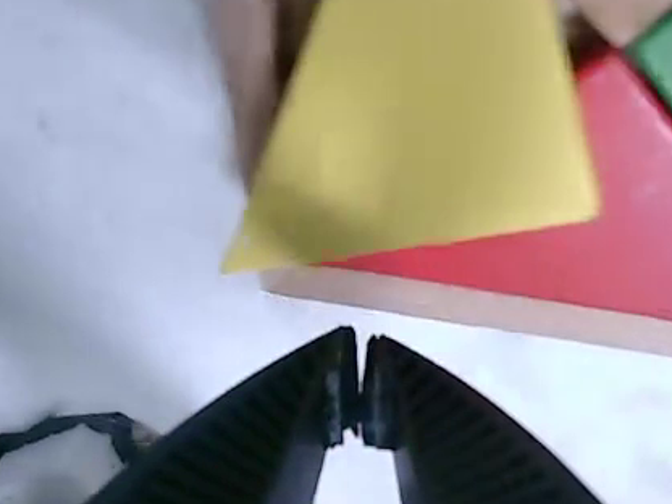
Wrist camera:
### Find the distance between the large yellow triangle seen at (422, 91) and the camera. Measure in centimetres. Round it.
11 cm

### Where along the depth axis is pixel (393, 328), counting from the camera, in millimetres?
157 mm

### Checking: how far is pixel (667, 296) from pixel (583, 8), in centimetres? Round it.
6 cm

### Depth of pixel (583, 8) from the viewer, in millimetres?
98 mm

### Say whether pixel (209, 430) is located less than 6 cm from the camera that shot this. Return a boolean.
false

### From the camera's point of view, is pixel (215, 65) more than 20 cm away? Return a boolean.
false

